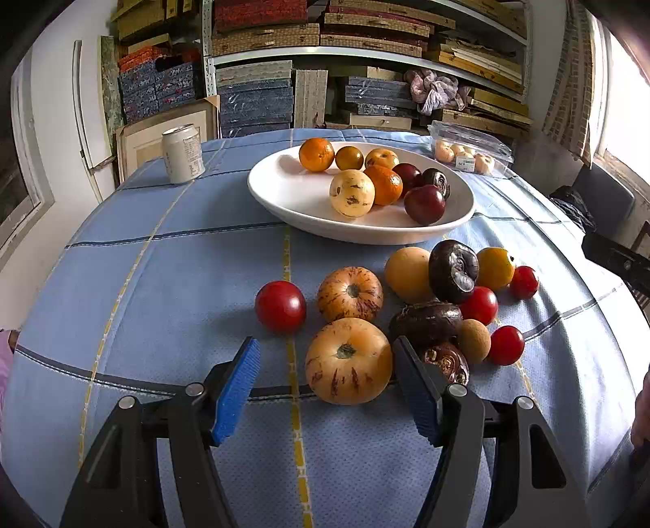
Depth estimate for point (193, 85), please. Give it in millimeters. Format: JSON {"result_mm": 896}
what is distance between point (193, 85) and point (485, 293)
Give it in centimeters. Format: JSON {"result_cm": 152}
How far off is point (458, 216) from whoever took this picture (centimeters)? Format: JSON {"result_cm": 22}
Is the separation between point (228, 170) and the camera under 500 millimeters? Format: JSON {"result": true}
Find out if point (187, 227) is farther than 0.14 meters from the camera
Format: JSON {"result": true}
